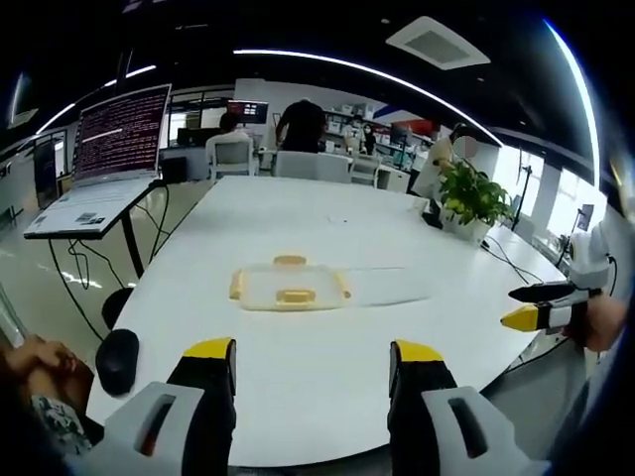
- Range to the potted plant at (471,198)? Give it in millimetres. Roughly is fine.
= 664
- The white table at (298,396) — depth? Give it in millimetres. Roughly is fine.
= 194
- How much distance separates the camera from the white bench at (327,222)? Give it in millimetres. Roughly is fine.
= 640
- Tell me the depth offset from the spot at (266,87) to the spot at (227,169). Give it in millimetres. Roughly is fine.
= -2090
